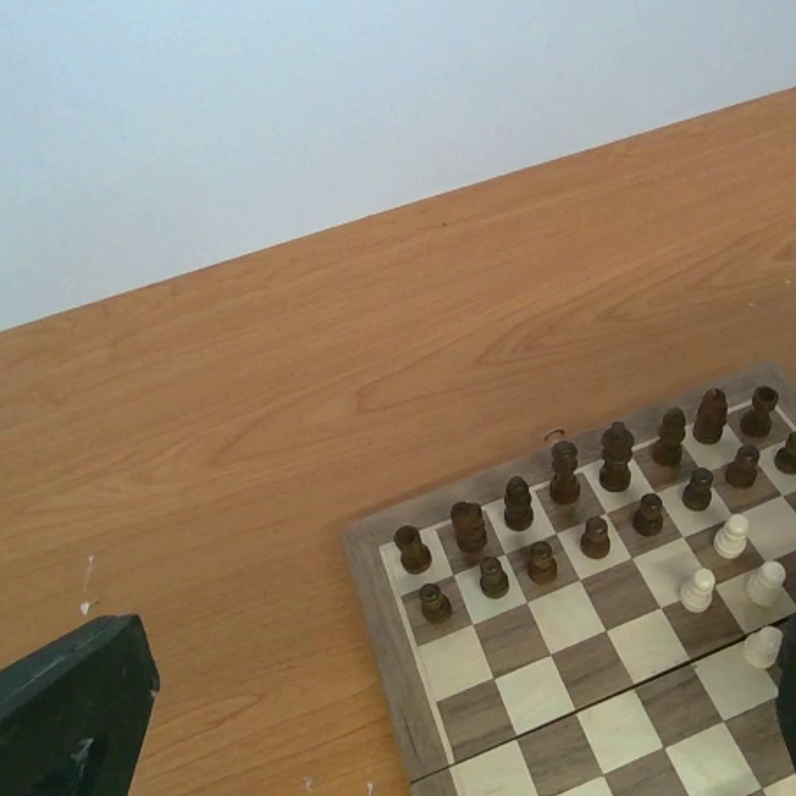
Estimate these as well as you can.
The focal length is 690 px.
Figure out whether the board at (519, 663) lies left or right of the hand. right
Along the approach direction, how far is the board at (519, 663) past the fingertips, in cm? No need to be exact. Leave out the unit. 18
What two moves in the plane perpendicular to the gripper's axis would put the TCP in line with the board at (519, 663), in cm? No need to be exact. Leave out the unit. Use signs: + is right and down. 3, 19
